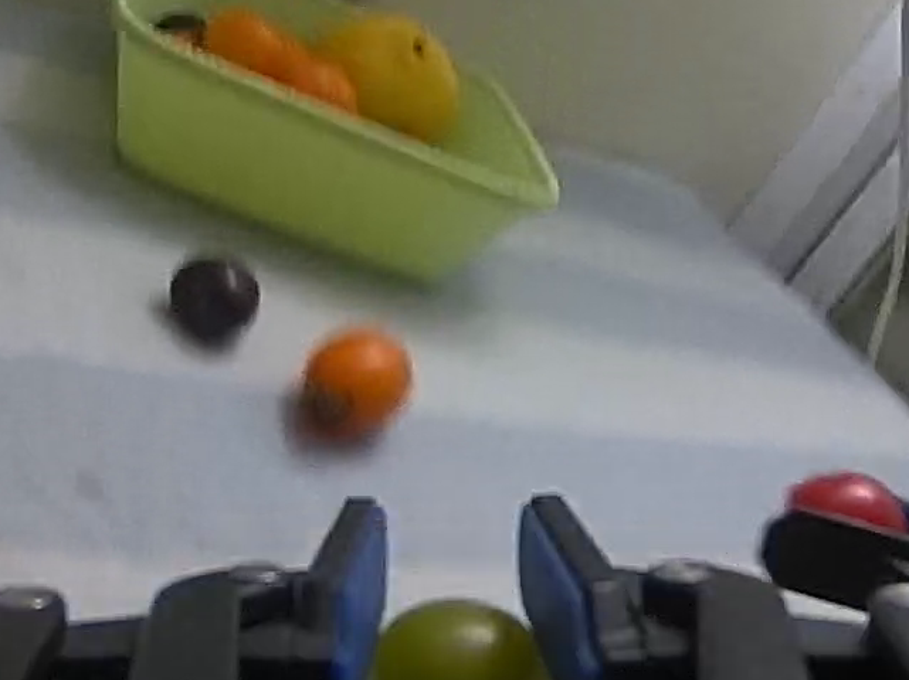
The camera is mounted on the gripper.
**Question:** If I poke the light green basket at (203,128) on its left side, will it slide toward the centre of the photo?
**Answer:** yes

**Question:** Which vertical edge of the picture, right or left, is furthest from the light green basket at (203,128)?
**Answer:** right

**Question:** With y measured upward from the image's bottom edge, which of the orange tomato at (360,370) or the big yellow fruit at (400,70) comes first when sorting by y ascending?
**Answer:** the orange tomato

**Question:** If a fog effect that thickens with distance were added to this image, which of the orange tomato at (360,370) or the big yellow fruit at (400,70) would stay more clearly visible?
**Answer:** the orange tomato

